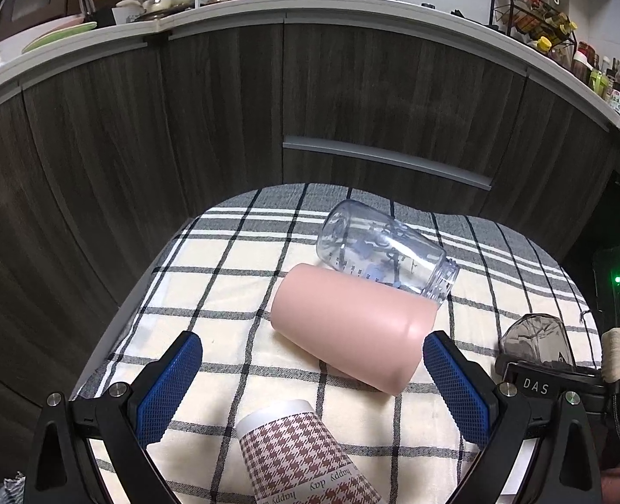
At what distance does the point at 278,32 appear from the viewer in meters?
0.468

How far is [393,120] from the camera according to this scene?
0.572 metres

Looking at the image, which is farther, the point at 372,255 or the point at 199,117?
the point at 199,117

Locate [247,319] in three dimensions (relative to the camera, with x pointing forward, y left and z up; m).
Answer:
(0.223, 0.054, -0.058)

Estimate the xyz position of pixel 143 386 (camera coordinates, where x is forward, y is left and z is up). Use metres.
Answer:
(0.066, 0.054, -0.043)

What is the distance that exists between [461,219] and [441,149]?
0.332 meters

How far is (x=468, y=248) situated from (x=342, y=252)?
0.660 ft

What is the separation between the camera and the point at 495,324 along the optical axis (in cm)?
22.4

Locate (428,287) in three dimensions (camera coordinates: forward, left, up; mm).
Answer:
(194, -92, -28)

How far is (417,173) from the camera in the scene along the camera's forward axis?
0.642 metres

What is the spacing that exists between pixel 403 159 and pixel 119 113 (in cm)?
74.5

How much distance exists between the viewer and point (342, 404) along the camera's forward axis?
17.5cm

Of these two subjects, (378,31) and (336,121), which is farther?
(336,121)

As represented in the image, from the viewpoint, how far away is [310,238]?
0.999 feet

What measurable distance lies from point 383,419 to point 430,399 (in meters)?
0.042

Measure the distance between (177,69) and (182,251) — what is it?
63.2cm

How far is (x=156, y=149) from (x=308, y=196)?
0.606m

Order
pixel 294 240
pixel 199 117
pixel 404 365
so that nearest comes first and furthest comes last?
pixel 404 365, pixel 294 240, pixel 199 117

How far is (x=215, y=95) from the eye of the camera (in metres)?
0.610

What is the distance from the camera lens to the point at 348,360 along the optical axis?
0.524ft

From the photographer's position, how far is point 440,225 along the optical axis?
335 mm

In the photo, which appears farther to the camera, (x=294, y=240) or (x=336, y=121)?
(x=336, y=121)

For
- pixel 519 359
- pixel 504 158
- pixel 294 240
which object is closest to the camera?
pixel 519 359
